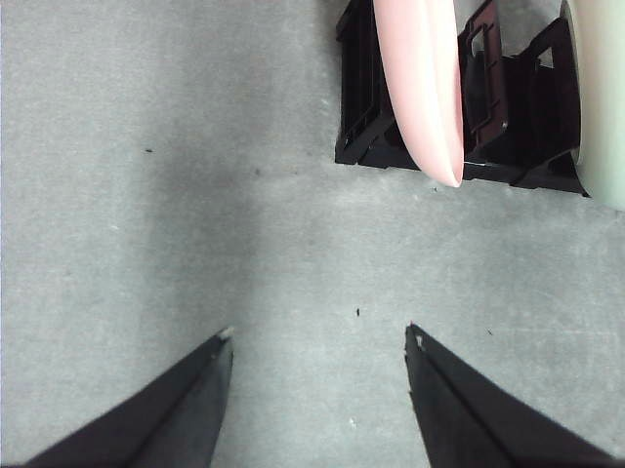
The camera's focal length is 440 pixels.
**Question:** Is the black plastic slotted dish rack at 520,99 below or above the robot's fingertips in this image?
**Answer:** above

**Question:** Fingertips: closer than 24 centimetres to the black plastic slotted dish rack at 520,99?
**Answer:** no

